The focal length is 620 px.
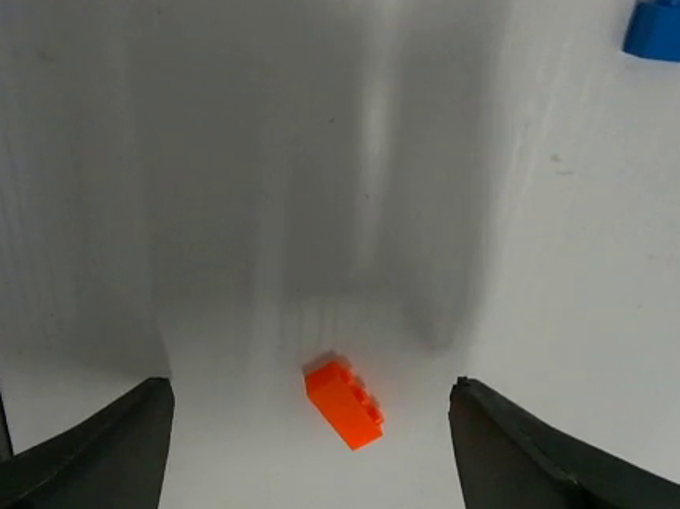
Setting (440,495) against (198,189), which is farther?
(440,495)

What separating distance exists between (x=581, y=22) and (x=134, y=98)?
0.291ft

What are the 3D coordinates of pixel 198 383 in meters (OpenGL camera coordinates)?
(-0.036, -0.033, -0.154)

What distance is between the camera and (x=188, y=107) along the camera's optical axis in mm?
123

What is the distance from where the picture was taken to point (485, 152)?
0.448 feet

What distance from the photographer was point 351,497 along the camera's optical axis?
0.18 metres

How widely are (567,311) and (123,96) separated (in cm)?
11.6

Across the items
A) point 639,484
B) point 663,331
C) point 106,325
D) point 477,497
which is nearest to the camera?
point 639,484

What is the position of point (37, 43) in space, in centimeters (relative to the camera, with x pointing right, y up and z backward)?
(-5.5, 3.8, -11.4)

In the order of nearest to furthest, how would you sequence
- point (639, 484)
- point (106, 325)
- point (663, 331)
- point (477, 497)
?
point (639, 484) < point (477, 497) < point (106, 325) < point (663, 331)

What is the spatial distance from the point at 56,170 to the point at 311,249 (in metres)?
0.06

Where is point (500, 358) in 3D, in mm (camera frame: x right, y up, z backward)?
(42, -28, -164)

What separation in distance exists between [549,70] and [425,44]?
0.03 meters

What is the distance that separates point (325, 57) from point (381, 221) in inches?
1.47

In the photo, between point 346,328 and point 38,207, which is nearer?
point 38,207

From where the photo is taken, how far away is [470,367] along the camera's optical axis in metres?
0.16

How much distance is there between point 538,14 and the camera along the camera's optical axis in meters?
0.12

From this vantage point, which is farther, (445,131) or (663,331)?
(663,331)

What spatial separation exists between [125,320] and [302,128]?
61 millimetres

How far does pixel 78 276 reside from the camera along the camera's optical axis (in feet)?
0.45

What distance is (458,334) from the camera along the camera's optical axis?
0.16m

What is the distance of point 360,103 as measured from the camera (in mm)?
128

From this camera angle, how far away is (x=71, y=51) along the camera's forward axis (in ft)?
0.38
